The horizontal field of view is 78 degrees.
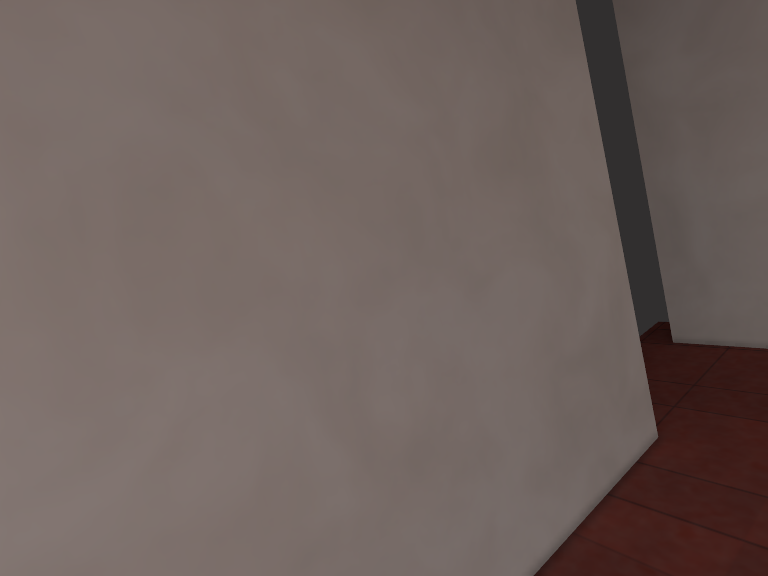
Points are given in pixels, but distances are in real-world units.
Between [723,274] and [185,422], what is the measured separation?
2.456 metres

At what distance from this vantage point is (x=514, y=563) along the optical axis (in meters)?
1.295

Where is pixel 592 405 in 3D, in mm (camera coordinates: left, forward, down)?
(-679, 1537, 383)

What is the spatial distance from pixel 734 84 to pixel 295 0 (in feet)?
6.523

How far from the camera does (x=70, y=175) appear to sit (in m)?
0.719

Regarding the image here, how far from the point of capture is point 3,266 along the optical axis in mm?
670

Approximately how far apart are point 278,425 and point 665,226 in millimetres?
2275

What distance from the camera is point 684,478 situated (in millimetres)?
1549

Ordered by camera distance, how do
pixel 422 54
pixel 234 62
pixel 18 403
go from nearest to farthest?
pixel 18 403, pixel 234 62, pixel 422 54

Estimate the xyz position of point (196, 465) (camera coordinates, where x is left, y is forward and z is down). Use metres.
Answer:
(0.324, 0.816, 0.307)

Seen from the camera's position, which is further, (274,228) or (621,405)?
(621,405)

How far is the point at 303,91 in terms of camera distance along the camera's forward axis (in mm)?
953

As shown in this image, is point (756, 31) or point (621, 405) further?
point (756, 31)

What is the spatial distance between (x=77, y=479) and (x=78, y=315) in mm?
248

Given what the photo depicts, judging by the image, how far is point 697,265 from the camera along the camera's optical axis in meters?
2.331

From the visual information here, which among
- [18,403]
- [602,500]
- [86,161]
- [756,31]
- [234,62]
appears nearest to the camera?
[18,403]

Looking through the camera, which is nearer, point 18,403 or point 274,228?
point 18,403

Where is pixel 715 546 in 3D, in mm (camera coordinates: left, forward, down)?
(-895, 1274, 698)

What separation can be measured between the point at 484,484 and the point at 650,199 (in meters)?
1.870

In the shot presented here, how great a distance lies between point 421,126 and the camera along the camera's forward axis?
3.723ft

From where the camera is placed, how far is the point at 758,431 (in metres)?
1.672

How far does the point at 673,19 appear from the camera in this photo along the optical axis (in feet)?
6.866

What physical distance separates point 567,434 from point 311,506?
87.4cm
